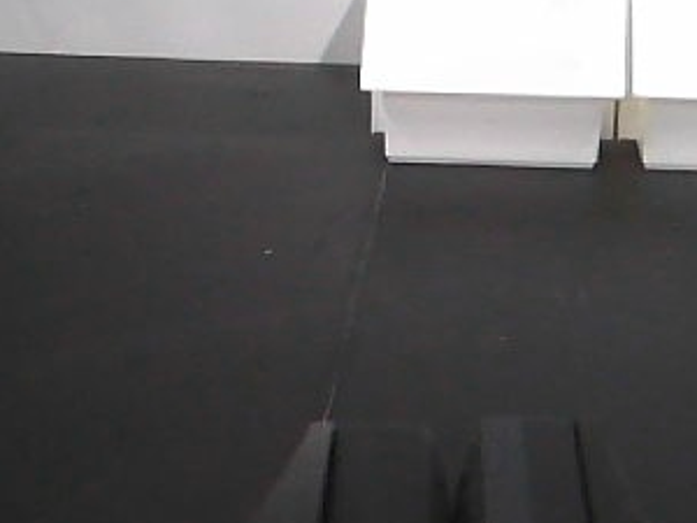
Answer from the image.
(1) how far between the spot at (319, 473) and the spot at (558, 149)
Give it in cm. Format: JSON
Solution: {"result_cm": 59.4}
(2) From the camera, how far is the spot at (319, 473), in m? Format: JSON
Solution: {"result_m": 0.106}
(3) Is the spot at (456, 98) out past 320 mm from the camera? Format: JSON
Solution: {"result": true}
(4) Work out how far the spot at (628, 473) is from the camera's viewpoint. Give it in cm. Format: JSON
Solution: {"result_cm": 41.9}
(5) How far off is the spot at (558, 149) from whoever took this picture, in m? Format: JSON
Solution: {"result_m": 0.679}
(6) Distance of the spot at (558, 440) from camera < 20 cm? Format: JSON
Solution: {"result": true}
